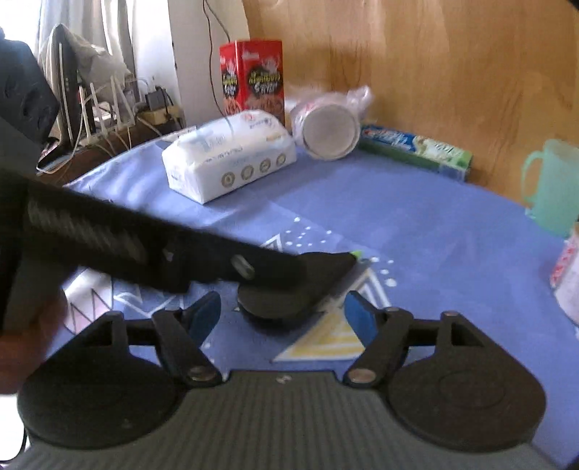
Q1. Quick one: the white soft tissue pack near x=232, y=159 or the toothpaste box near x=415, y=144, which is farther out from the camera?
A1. the toothpaste box

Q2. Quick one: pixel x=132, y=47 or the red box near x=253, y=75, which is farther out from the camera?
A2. pixel x=132, y=47

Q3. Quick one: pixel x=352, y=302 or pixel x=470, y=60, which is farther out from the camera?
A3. pixel x=470, y=60

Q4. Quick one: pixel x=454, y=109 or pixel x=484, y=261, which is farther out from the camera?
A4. pixel x=454, y=109

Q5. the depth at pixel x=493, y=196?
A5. 27.8 centimeters

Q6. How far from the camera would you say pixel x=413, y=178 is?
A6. 32.1 centimeters

